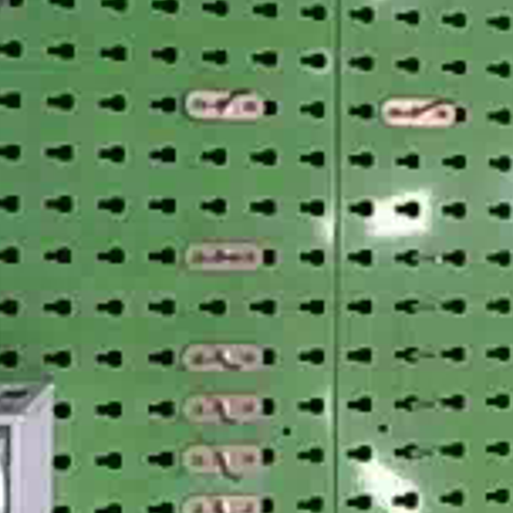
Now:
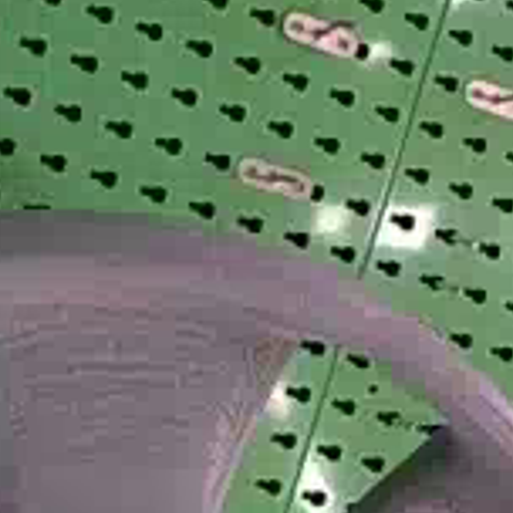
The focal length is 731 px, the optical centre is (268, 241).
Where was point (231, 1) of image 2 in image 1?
[129, 101]
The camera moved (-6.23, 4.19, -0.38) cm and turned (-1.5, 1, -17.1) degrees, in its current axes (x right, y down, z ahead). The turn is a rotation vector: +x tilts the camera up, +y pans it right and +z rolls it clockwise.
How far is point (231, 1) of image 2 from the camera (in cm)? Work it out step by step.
Match in image 1: (129, 101)
Lens distortion: small
Without the rotation = (129, 101) rotated by (1.5, -1, 17.1) degrees = (166, 44)
Shift in x = 166 - 231 = -65 px
Pixels from centre = 166 - 268 = -102 px
Depth = (focal length * move right - pixels from centre * move ahead) / shift = (731 * (-6.23) - (-102) * (-0.38)) / (-65) = (-4554.13 - 38.76) / (-65) = -4592.89 / (-65) = 70.7 cm
